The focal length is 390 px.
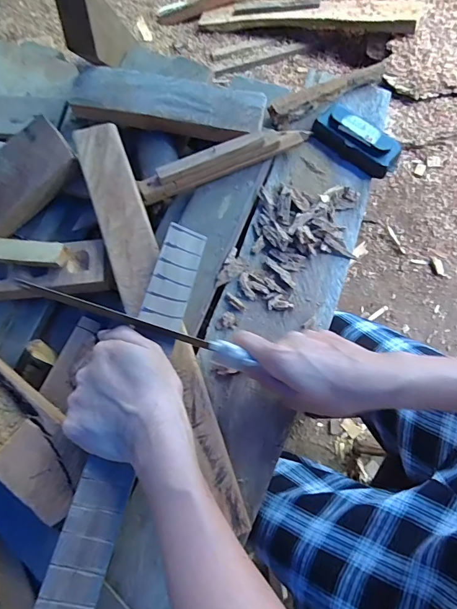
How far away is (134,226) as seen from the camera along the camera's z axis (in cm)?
41.0

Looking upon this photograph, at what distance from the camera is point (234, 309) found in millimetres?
414

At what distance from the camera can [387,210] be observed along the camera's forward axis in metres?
1.212

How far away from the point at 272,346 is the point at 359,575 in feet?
0.823

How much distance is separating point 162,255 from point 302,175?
0.665 ft

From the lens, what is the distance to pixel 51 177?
440 mm

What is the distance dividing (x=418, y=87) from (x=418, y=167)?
0.244 meters

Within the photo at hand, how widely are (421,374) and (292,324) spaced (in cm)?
14.5

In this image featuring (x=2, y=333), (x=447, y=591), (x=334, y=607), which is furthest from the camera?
(x=2, y=333)

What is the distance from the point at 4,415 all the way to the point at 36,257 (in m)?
0.155

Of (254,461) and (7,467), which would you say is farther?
(254,461)

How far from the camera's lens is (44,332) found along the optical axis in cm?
46.1

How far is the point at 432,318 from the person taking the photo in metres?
1.071

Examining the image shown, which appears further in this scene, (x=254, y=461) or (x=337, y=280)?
(x=337, y=280)

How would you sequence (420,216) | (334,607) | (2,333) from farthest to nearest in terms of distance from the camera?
1. (420,216)
2. (2,333)
3. (334,607)

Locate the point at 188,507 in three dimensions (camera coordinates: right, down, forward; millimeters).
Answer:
(-25, 127, 243)

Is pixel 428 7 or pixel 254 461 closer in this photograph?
pixel 254 461

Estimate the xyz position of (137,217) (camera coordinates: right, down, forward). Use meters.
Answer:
(-0.093, -0.090, 0.413)

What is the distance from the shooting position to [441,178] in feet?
4.016

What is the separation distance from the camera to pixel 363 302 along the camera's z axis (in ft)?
3.632

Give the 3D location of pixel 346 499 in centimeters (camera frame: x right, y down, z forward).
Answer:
(13.3, 21.8, 42.4)

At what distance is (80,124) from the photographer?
0.496 m

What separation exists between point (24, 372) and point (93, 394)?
0.176m
